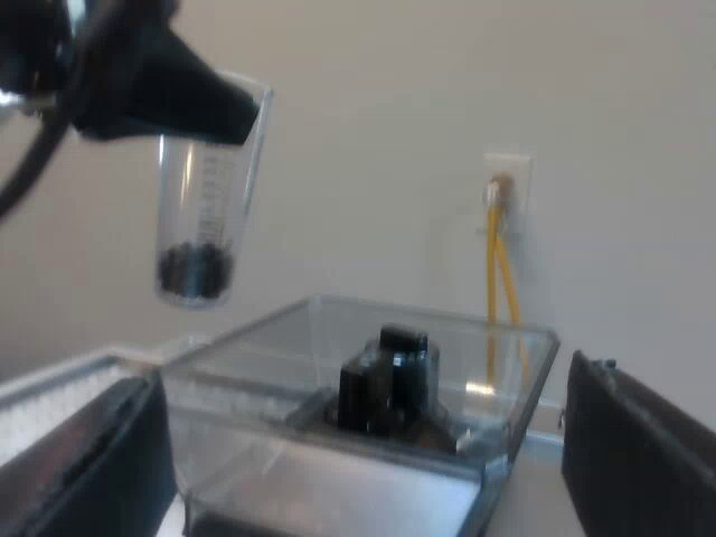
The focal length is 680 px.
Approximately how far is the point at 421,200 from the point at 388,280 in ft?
0.462

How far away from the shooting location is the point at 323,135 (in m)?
1.110

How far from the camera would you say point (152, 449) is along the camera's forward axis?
0.316 ft

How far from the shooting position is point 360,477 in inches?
8.39

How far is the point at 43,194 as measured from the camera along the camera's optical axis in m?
1.444

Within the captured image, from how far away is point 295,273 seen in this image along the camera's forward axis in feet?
3.877

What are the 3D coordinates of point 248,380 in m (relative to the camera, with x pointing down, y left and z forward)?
(0.044, 0.053, 0.302)

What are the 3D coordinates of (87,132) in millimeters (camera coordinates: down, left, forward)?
(-57, 108, 265)

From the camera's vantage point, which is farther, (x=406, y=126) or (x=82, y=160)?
(x=82, y=160)

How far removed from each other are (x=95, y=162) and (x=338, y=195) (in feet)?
1.825

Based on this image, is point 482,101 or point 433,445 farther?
point 482,101

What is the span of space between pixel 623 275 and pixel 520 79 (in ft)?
1.026

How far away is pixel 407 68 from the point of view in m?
1.031

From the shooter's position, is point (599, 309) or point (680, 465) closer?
point (680, 465)

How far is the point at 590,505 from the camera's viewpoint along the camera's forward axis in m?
0.103

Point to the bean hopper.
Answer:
(448, 320)

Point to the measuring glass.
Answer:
(206,201)

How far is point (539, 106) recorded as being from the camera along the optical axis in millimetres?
970

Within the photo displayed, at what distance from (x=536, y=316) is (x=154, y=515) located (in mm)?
969
